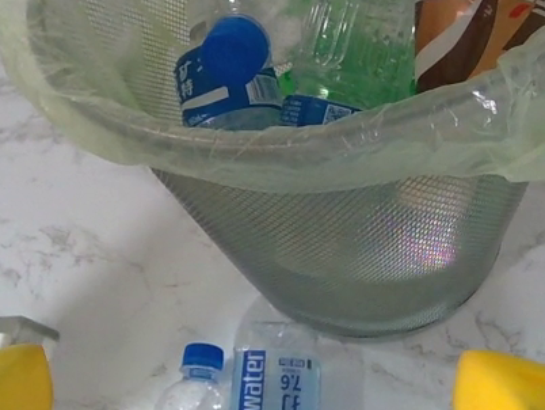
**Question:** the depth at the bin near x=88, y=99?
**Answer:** Somewhere near 18.0 centimeters.

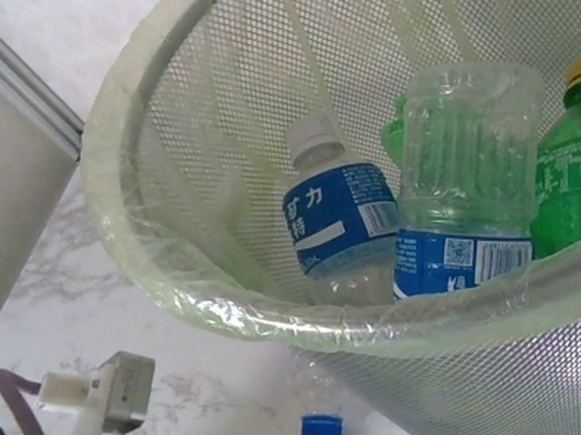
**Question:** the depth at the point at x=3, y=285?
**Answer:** Somewhere near 80.0 centimeters.

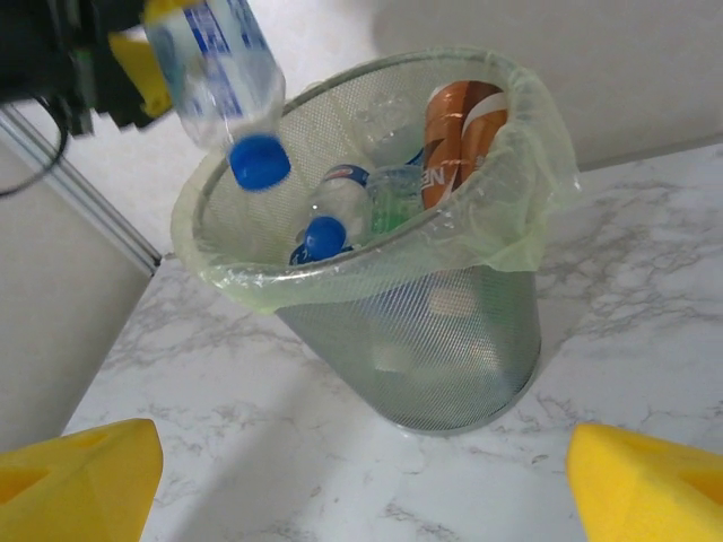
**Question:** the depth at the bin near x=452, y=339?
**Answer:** Somewhere near 32.4 centimeters.

